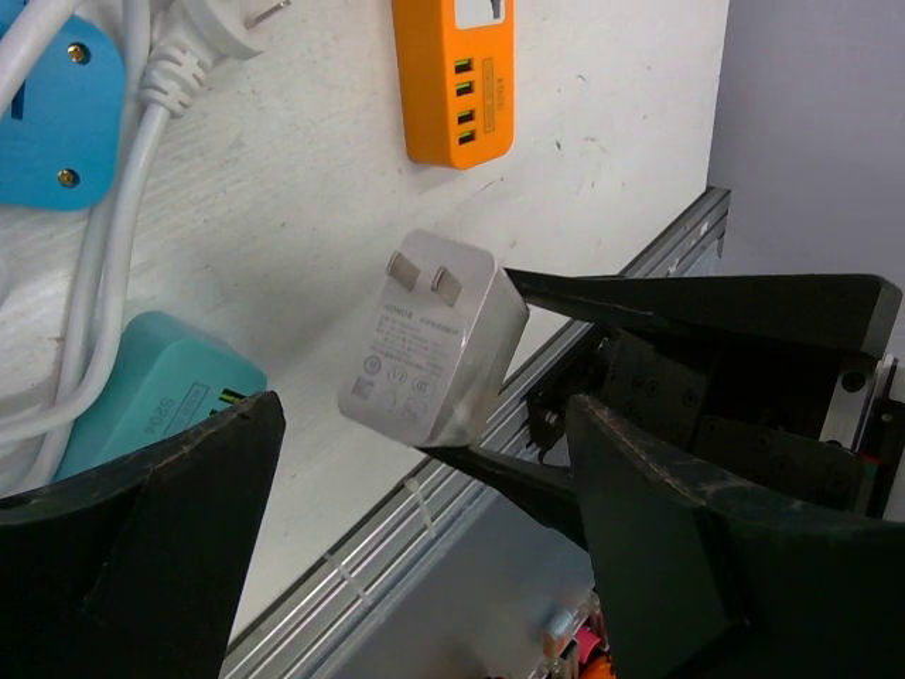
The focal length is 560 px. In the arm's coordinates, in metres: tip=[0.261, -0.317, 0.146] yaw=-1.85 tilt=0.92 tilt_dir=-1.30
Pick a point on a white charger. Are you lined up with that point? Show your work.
White charger: at (447, 321)
Where the gripper would land if it went straight down: (422, 407)
Gap right in the image ≈ 0.010 m
Gap up in the image ≈ 0.023 m
Image right, in the arm's axes = (cos(yaw), sin(yaw)) = (cos(-1.85), sin(-1.85)) = (-0.276, -0.961)
Image up, in the arm's axes = (-sin(yaw), cos(yaw)) = (0.961, -0.276)
Move = gap right × image right + gap up × image up = 0.010 × (-0.276, -0.961) + 0.023 × (0.961, -0.276) = (0.019, -0.016) m
New position = tip + move = (0.261, -0.317) + (0.019, -0.016) = (0.280, -0.333) m
Distance to move = √(0.019² + (-0.016)²) = 0.025 m
Lined up (within 0.02 m)? 0.025 ≥ 0.02, so no
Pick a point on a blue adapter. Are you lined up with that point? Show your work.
Blue adapter: at (177, 375)
Where the gripper would land if it went straight down: (422, 407)
Gap right in the image ≈ -0.026 m
Gap up in the image ≈ -0.016 m, ignoring height (the point only appears above the landing spot because of the viewpoint)
Image right, in the arm's axes = (cos(yaw), sin(yaw)) = (cos(-1.85), sin(-1.85)) = (-0.276, -0.961)
Image up, in the arm's axes = (-sin(yaw), cos(yaw)) = (0.961, -0.276)
Move = gap right × image right + gap up × image up = -0.026 × (-0.276, -0.961) + (-0.016) × (0.961, -0.276) = (-0.008, 0.029) m
New position = tip + move = (0.261, -0.317) + (-0.008, 0.029) = (0.253, -0.288) m
Distance to move = √((-0.008)² + 0.029²) = 0.030 m
Lined up (within 0.02 m)? 0.030 ≥ 0.02, so no
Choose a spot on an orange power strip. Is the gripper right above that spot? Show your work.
Orange power strip: at (454, 43)
Where the gripper would land if it went straight down: (422, 407)
Gap right in the image ≈ 0.117 m
Gap up in the image ≈ 0.094 m
Image right, in the arm's axes = (cos(yaw), sin(yaw)) = (cos(-1.85), sin(-1.85)) = (-0.276, -0.961)
Image up, in the arm's axes = (-sin(yaw), cos(yaw)) = (0.961, -0.276)
Move = gap right × image right + gap up × image up = 0.117 × (-0.276, -0.961) + 0.094 × (0.961, -0.276) = (0.058, -0.138) m
New position = tip + move = (0.261, -0.317) + (0.058, -0.138) = (0.319, -0.455) m
Distance to move = √(0.058² + (-0.138)²) = 0.150 m
Lined up (within 0.02 m)? 0.150 ≥ 0.02, so no
